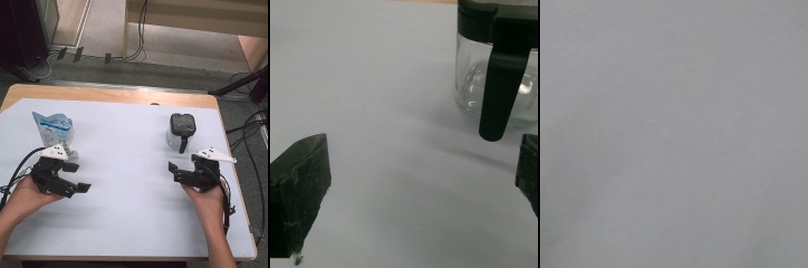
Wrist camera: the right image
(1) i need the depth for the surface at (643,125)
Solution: The depth is 18.4 centimetres.
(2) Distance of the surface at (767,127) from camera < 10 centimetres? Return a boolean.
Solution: false
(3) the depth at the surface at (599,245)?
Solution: 15.5 centimetres or so.
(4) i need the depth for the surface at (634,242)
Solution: It's roughly 16.0 centimetres from the lens.
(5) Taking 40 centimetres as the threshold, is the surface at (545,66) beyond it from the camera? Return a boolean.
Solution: false
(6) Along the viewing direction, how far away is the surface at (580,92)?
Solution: Roughly 17.8 centimetres.
